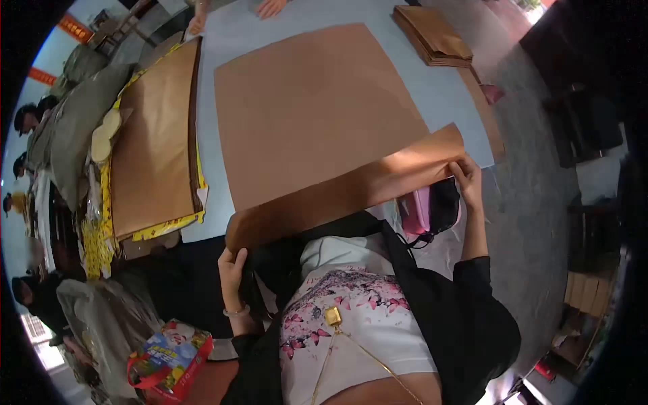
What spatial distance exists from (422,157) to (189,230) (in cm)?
55.0

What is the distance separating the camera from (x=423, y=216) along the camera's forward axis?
0.762m

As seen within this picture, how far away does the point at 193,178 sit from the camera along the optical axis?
18.24 inches

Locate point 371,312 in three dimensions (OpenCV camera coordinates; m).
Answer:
(0.064, 0.127, 0.218)

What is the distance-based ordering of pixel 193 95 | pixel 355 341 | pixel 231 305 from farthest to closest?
pixel 193 95
pixel 231 305
pixel 355 341

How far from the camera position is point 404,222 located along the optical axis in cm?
94.5

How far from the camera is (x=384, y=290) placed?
243 millimetres

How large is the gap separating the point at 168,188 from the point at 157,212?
9.0cm

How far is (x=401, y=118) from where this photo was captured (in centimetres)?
42.0

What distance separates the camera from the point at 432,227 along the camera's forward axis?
2.450ft

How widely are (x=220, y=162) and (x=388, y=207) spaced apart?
2.535 feet

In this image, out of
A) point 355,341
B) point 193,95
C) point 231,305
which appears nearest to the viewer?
point 355,341

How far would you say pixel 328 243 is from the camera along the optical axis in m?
0.479

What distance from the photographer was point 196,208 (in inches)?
18.24

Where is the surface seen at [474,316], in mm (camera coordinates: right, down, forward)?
(373, 262, 332)

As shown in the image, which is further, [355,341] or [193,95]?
[193,95]

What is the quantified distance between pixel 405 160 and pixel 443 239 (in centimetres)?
87.1

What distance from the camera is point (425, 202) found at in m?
0.761

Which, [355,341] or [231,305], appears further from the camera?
[231,305]

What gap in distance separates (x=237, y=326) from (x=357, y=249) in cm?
32.9

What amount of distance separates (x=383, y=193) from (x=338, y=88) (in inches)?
10.91

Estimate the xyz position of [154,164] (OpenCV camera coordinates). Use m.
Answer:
(-0.507, -0.128, 0.483)
